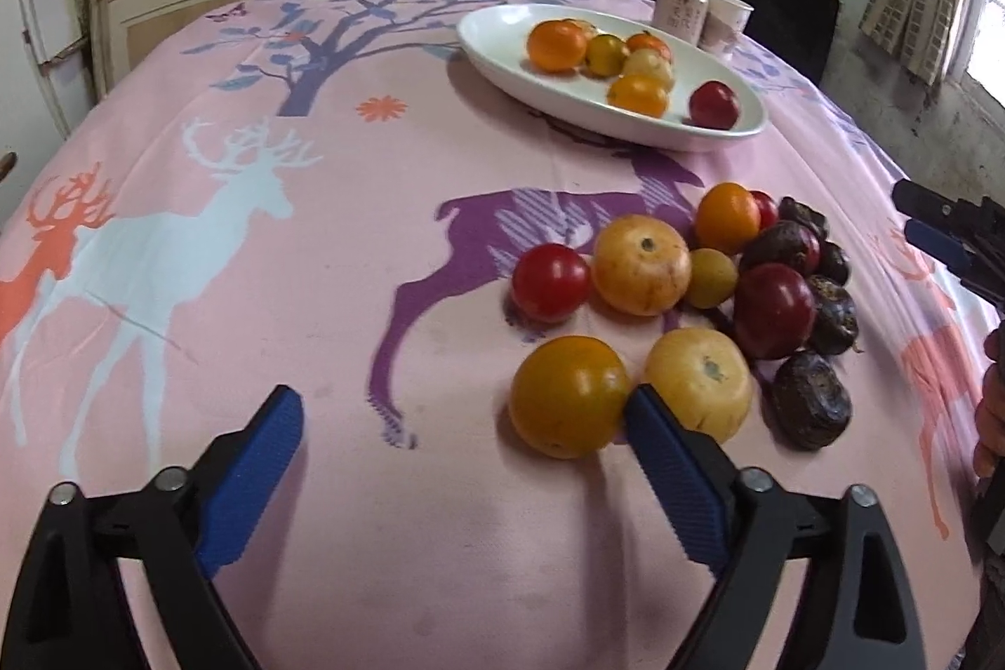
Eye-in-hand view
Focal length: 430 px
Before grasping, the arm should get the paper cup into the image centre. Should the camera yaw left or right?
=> right
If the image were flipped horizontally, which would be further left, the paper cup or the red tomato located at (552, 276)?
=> the paper cup
